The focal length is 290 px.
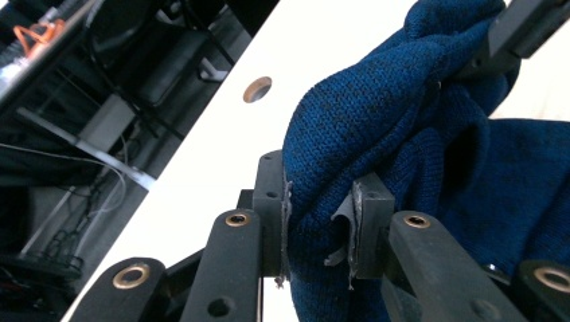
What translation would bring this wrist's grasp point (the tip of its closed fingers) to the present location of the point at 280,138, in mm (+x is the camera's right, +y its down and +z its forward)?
(-15, -33, 226)

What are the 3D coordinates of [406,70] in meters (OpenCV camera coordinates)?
(0.034, -0.026, 0.082)

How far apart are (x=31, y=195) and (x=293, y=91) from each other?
6.976ft

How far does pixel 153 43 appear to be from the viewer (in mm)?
1361

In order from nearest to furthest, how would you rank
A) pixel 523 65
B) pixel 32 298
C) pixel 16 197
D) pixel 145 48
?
1. pixel 523 65
2. pixel 145 48
3. pixel 32 298
4. pixel 16 197

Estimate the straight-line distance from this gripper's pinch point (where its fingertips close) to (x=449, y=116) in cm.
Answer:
6.6

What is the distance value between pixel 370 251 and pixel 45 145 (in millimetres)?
2002

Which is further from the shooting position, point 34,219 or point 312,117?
point 34,219

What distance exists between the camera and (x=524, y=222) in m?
0.173

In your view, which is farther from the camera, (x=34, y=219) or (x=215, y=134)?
(x=34, y=219)

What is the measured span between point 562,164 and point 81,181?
2255 millimetres

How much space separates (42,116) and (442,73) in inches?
69.02

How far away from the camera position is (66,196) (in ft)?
6.318

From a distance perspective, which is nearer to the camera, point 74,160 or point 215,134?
point 215,134

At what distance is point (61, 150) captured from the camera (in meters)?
1.640

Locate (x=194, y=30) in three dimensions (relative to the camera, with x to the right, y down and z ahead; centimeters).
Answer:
(-40.2, -58.0, 128.3)

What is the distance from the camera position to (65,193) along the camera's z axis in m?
1.917

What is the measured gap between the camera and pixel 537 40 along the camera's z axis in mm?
93

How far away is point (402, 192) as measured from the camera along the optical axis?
0.306ft

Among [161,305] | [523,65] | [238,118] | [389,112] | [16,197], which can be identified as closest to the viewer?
[161,305]

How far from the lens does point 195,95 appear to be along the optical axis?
75.98 inches

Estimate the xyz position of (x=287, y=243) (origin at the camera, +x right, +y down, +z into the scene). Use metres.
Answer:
(0.001, 0.025, 0.087)

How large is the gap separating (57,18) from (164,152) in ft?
2.710

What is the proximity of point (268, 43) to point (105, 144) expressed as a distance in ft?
4.701

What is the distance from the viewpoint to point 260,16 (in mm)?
1089

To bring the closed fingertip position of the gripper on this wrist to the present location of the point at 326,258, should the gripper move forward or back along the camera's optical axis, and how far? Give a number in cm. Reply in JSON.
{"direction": "back", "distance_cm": 2.3}

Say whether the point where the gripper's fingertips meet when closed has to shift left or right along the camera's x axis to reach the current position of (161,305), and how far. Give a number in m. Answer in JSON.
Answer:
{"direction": "left", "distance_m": 0.034}
